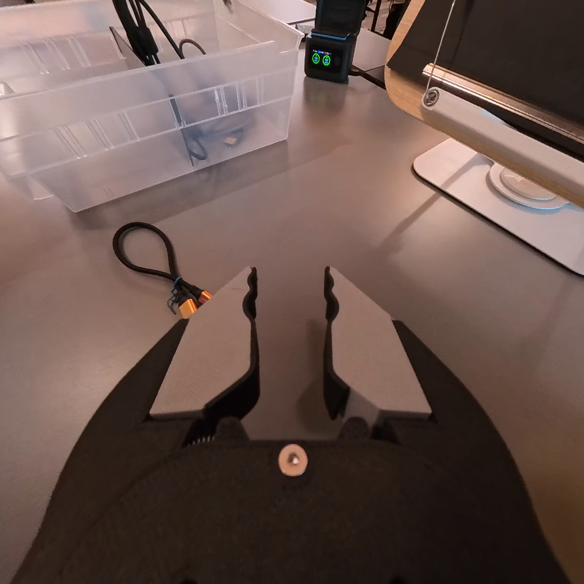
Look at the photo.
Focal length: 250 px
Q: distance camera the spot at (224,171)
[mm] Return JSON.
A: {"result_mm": 295}
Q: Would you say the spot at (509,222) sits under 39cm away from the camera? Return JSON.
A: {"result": true}
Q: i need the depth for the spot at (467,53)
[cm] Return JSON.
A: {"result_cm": 19.6}
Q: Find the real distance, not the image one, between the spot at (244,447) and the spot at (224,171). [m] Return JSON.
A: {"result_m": 0.310}
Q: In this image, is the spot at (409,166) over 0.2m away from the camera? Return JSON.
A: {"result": true}
